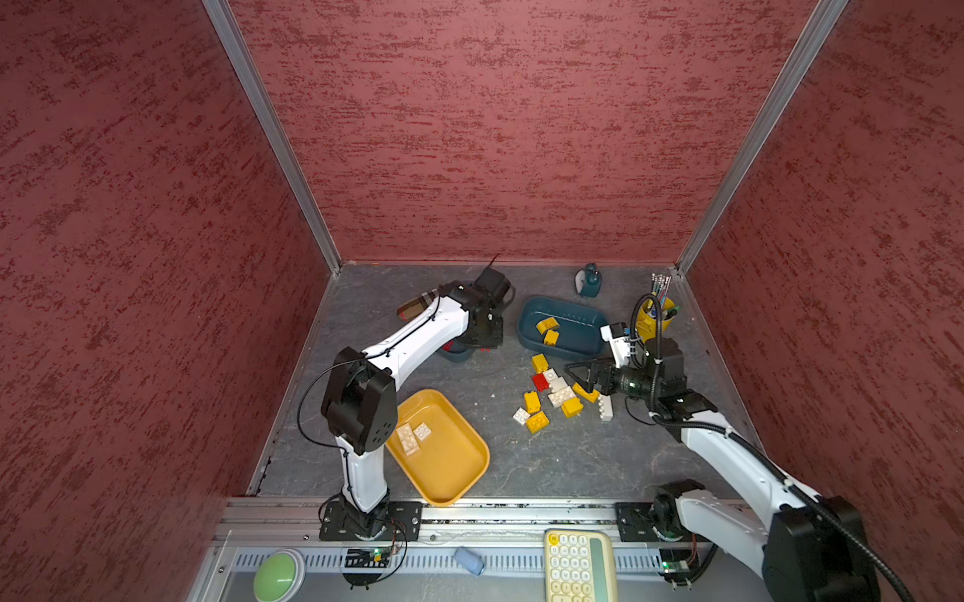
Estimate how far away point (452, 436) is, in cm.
87.1
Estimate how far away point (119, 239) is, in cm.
54.8
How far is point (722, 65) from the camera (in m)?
0.817
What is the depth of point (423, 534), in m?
0.746
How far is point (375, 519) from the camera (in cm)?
65.9
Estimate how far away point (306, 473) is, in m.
0.816
